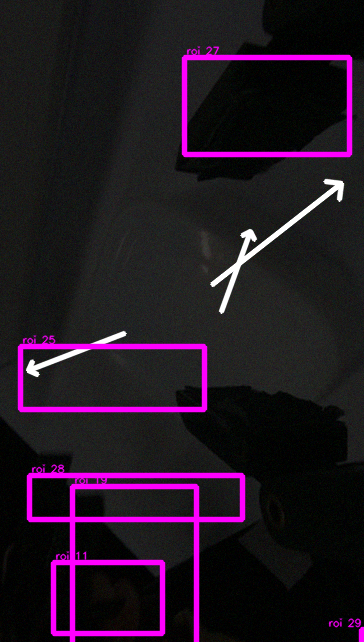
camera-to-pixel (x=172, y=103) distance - 0.197m
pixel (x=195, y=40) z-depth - 0.177m
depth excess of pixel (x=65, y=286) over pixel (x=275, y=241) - 0.113m
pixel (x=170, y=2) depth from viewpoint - 0.175m
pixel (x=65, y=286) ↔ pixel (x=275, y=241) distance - 0.193m
